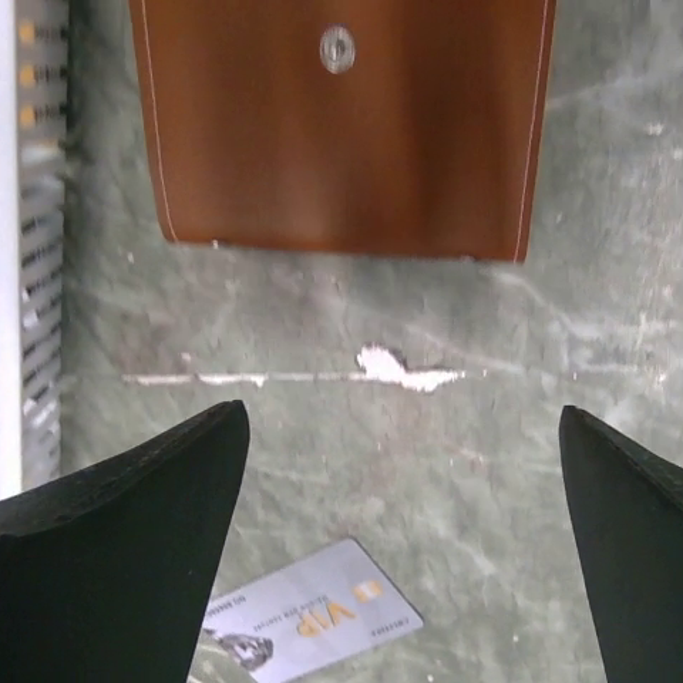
For avoiding the grey-white card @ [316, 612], which lateral direction is correct for the gripper? right
For moving the grey-white card to the wallet, state the direction in the image: up or down. up
If someone dragged the grey-white card to the wallet, would that drag bring the object closer to the camera or farther from it? closer
As pictured, are the gripper fingers to the right or the left of the wallet? right
